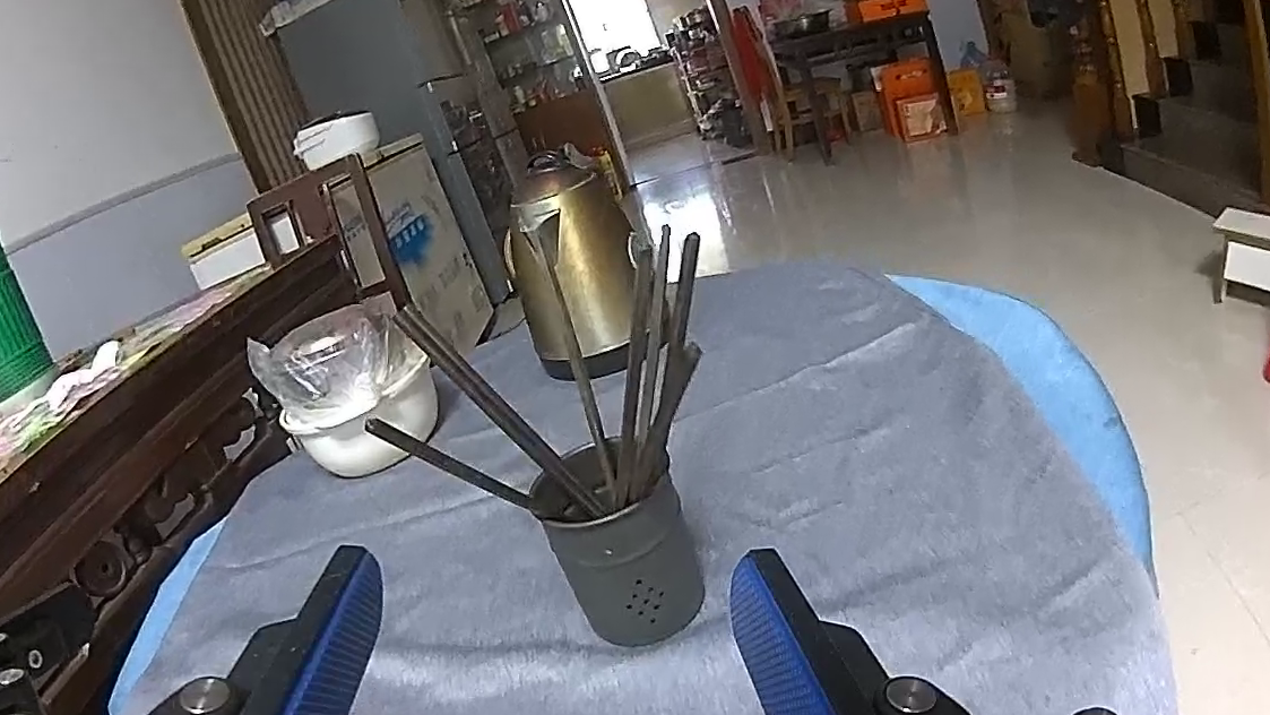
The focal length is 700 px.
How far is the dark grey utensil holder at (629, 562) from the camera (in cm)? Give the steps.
True size ≈ 7.3 cm
Opposite edges: (562, 570), (688, 529)
Size in pixels = sqrt((688 - 562)^2 + (570 - 529)^2) = 133 px
Distance from the camera = focal length * true size / size in pixels = 700 * 7.3 / 133 = 38.4 cm
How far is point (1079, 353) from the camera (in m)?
0.43
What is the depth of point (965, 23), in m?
3.68
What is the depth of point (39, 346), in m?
0.87
